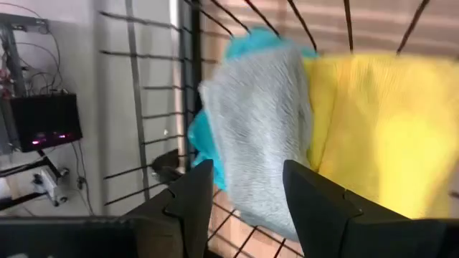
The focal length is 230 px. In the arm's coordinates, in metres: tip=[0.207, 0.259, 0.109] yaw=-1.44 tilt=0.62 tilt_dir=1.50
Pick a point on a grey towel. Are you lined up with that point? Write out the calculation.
Grey towel: pixel (262, 136)
Going straight down, the gripper lands at: (305, 137)
Offset right in the picture: about -0.025 m
Offset up in the picture: about 0.001 m
Picture right, in the arm's axes = (cos(yaw), sin(yaw)) = (cos(-1.44), sin(-1.44)) = (0.130, -0.991)
Picture up, in the arm's axes = (-sin(yaw), cos(yaw)) = (0.991, 0.130)
Move = offset right * picture right + offset up * picture up = -0.025 * (0.130, -0.991) + 0.001 * (0.991, 0.130) = (-0.002, 0.025) m
New position = tip + move = (0.207, 0.259) + (-0.002, 0.025) = (0.205, 0.284) m
Distance to move = sqrt((-0.002)^2 + 0.025^2) = 0.025 m
Lined up (within 0.02 m)? 0.025 >= 0.02, so no
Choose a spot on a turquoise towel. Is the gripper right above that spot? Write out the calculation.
Turquoise towel: pixel (208, 143)
Going straight down, the gripper lands at: (305, 137)
Offset right in the picture: about -0.094 m
Offset up in the picture: about -0.021 m
Picture right, in the arm's axes = (cos(yaw), sin(yaw)) = (cos(-1.44), sin(-1.44)) = (0.130, -0.991)
Picture up, in the arm's axes = (-sin(yaw), cos(yaw)) = (0.991, 0.130)
Move = offset right * picture right + offset up * picture up = -0.094 * (0.130, -0.991) + (-0.021) * (0.991, 0.130) = (-0.033, 0.090) m
New position = tip + move = (0.207, 0.259) + (-0.033, 0.090) = (0.174, 0.349) m
Distance to move = sqrt((-0.033)^2 + 0.090^2) = 0.096 m
Lined up (within 0.02 m)? 0.096 >= 0.02, so no
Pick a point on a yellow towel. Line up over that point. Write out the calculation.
Yellow towel: pixel (379, 129)
Going straight down, the gripper lands at: (305, 137)
Offset right in the picture: about 0.044 m
Offset up in the picture: about 0.008 m
Picture right, in the arm's axes = (cos(yaw), sin(yaw)) = (cos(-1.44), sin(-1.44)) = (0.130, -0.991)
Picture up, in the arm's axes = (-sin(yaw), cos(yaw)) = (0.991, 0.130)
Move = offset right * picture right + offset up * picture up = 0.044 * (0.130, -0.991) + 0.008 * (0.991, 0.130) = (0.014, -0.043) m
New position = tip + move = (0.207, 0.259) + (0.014, -0.043) = (0.221, 0.216) m
Distance to move = sqrt(0.014^2 + (-0.043)^2) = 0.045 m
Lined up before the move (within 0.02 m)? 0.045 >= 0.02, so no
